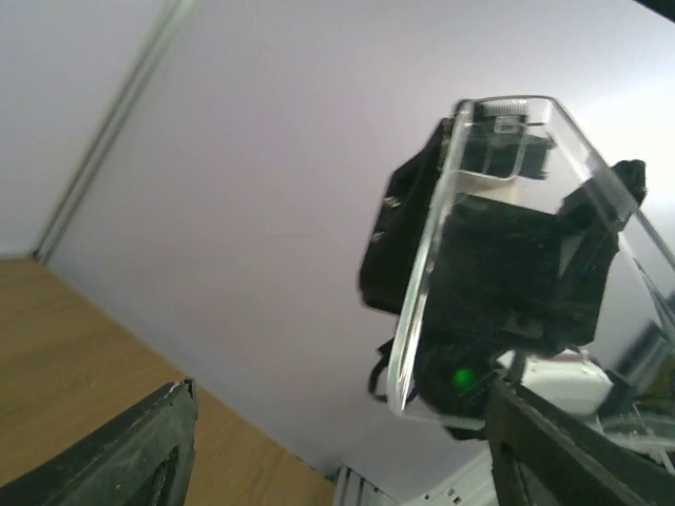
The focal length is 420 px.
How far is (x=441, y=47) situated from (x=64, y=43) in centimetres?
59.2

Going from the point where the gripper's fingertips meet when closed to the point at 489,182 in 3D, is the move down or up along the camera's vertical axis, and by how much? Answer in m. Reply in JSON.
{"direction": "up", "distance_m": 0.075}

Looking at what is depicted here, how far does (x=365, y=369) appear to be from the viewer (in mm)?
735

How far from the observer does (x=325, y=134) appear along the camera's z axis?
725 mm

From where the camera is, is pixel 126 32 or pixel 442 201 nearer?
pixel 442 201

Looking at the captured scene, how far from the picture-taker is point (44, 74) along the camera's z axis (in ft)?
2.040

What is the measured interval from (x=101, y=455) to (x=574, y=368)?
449 millimetres

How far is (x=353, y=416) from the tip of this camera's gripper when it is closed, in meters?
0.696

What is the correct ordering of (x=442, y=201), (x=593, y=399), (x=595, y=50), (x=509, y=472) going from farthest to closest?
(x=595, y=50) → (x=593, y=399) → (x=442, y=201) → (x=509, y=472)

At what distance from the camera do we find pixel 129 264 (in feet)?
2.609

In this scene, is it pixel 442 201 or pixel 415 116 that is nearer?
pixel 442 201

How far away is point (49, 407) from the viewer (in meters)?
0.502

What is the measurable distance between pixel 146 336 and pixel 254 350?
0.686 feet

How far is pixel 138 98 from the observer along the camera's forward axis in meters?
0.777

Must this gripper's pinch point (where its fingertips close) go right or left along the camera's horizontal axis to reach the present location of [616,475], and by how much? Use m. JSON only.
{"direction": "right", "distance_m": 0.036}

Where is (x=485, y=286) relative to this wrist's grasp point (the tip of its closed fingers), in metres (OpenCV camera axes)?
(0.068, -0.021, 0.094)

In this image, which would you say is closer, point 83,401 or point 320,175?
point 83,401

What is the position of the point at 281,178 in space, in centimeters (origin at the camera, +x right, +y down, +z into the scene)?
(-9.8, -14.1, 74.1)

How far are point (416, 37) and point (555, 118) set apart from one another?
55.3 centimetres

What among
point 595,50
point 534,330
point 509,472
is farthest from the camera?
point 595,50

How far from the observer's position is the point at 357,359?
735mm

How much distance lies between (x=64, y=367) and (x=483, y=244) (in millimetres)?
615

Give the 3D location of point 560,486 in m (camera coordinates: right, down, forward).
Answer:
(0.036, 0.037, 0.066)

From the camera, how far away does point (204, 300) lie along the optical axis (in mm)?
771

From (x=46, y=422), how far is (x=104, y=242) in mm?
405

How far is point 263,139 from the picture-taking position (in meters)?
0.743

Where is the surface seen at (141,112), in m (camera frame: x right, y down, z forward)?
(-0.368, -0.275, 0.778)
